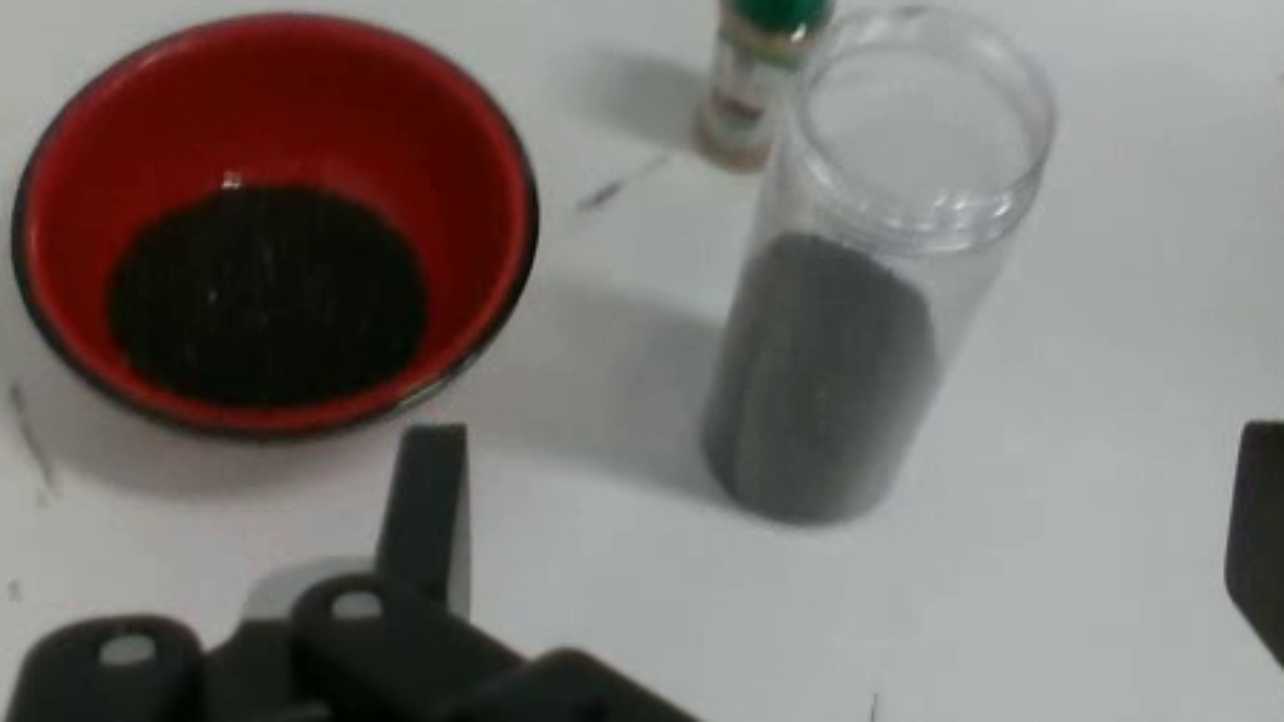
- Before the grasp: does the bowl at <273, 222> fit within a 0.098 m grip aperture?
[A] Yes
[B] No
- [B] No
- What's the range from the camera to the bowl at <273, 222>?
[A] 1.242 m
[B] 0.574 m
[C] 0.844 m
[D] 0.390 m
- [B] 0.574 m
